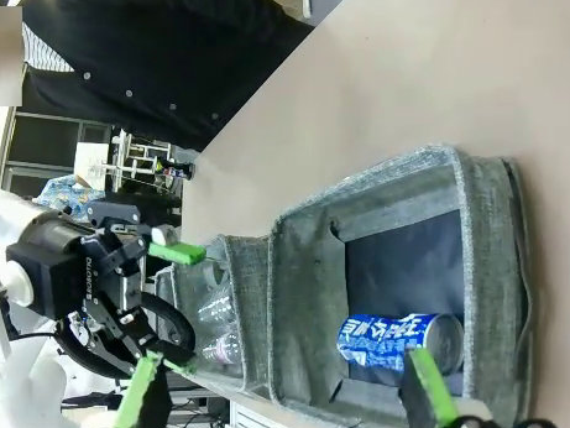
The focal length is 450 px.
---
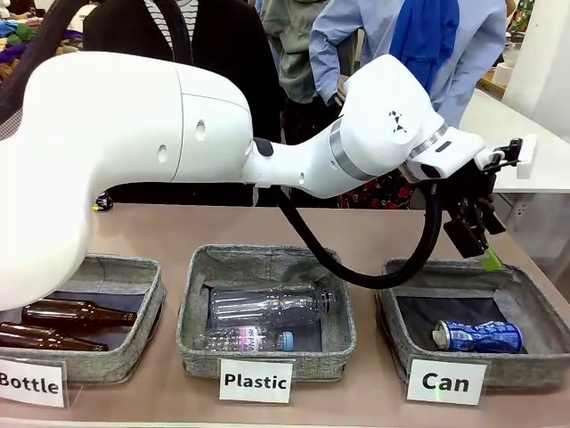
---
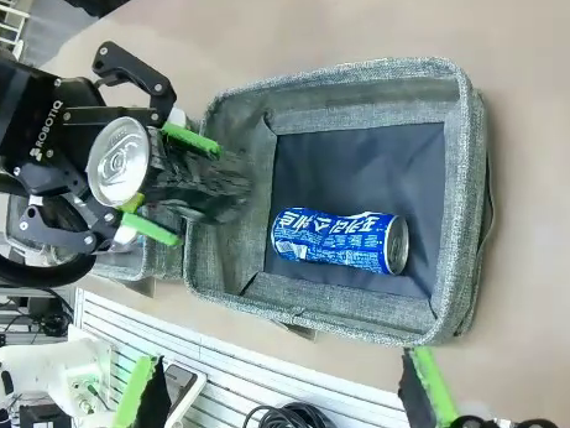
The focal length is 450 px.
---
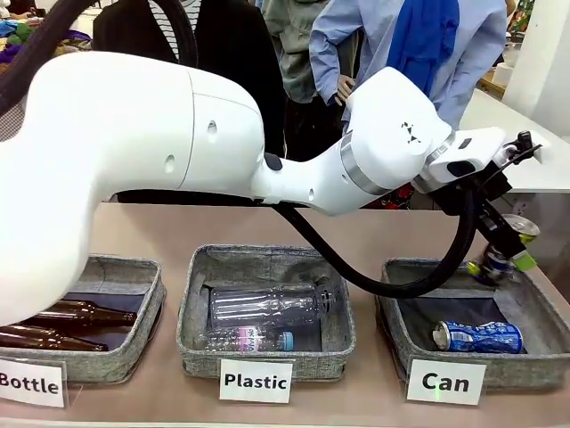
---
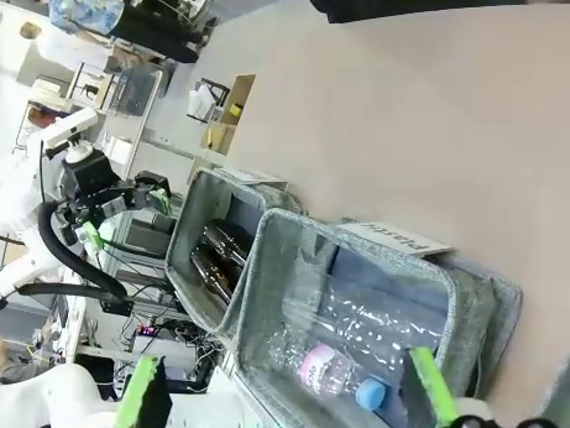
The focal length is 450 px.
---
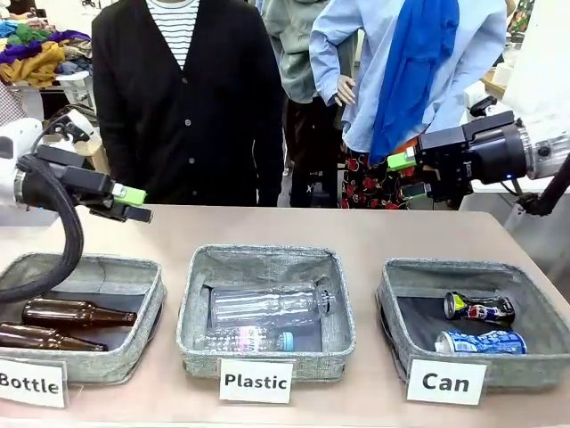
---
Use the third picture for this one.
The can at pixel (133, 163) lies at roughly 24 centimetres from the camera.
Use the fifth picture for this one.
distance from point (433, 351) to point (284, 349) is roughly 21 centimetres
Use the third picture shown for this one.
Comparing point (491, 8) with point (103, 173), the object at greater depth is point (491, 8).
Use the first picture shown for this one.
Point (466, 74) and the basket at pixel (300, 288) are 31 centimetres apart.
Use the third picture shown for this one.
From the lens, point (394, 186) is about 41 centimetres away.
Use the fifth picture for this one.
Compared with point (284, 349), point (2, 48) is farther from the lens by 358 centimetres.
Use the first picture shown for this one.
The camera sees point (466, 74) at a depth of 38 centimetres.
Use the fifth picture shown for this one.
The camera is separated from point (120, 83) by 216 centimetres.
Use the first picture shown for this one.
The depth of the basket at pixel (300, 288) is 53 centimetres.
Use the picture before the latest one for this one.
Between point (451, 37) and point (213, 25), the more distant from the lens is point (213, 25).
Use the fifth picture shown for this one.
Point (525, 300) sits 36 centimetres from the camera.
